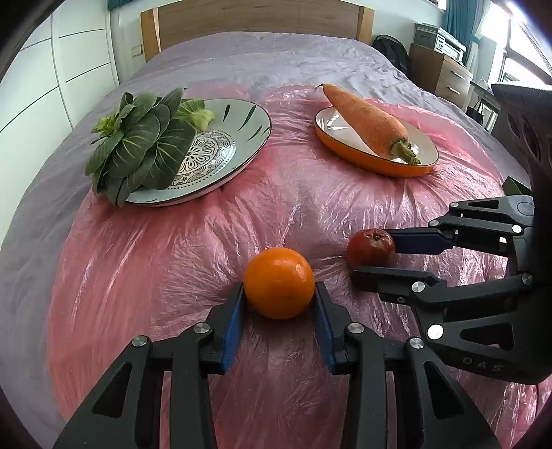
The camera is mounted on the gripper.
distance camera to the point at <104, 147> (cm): 11.7
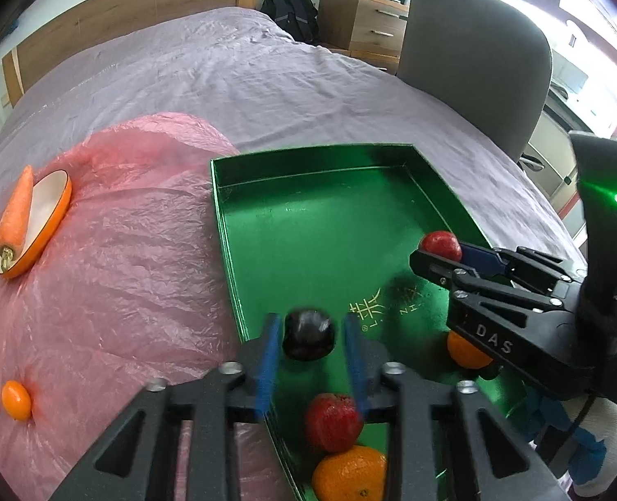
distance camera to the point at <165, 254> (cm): 16.8
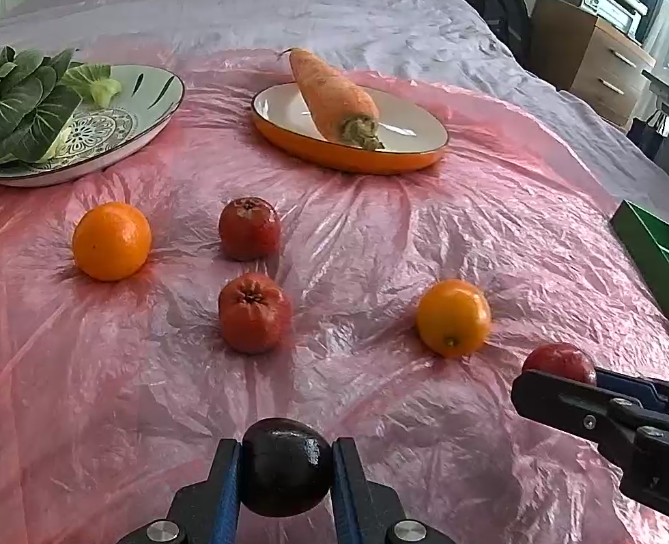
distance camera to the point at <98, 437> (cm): 12.3
